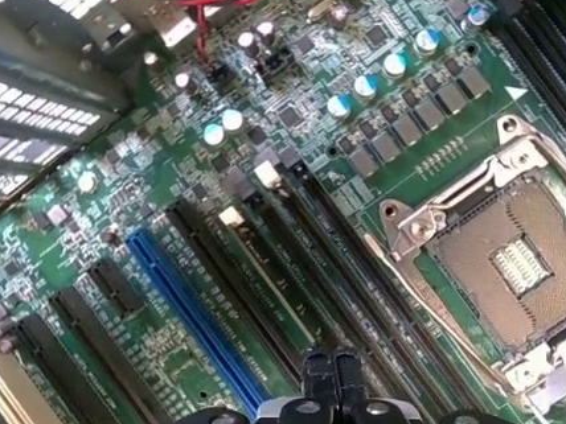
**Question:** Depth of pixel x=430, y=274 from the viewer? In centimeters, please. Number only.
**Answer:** 20.5

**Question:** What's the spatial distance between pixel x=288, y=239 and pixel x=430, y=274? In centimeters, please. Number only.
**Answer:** 5.8

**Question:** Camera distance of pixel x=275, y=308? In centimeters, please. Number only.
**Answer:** 21.1

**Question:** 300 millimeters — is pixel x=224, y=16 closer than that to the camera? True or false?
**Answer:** True.

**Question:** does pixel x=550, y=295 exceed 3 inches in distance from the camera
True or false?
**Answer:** True.

